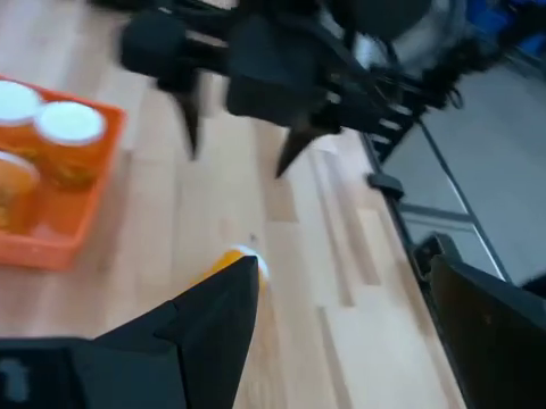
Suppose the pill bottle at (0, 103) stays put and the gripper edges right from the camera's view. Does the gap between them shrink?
No
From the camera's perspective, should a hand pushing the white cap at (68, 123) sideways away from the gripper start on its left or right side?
Right
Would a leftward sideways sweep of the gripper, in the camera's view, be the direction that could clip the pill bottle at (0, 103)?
Yes
